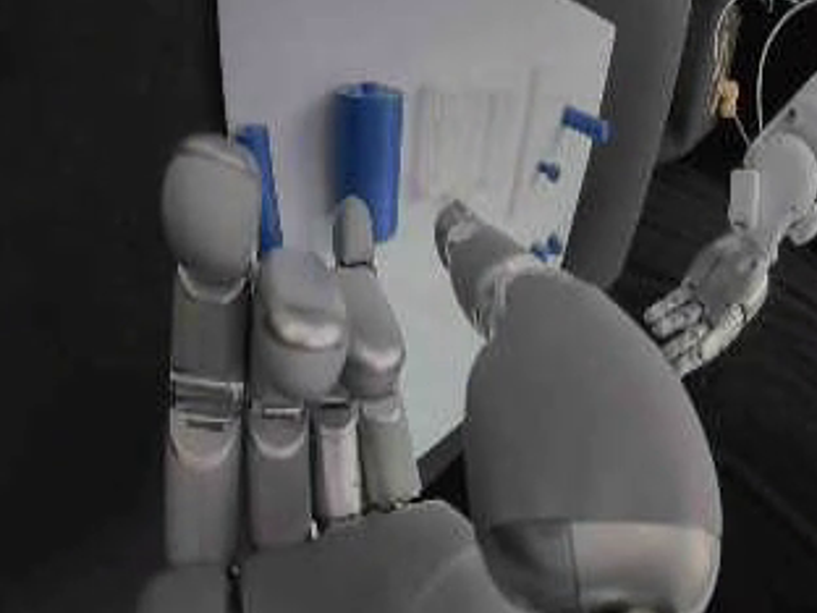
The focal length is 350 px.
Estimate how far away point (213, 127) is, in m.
0.134
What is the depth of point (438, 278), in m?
0.283
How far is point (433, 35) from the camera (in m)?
0.187
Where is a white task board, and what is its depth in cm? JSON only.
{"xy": [483, 56], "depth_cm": 21.7}
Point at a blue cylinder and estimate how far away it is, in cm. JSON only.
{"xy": [370, 119], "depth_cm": 15.3}
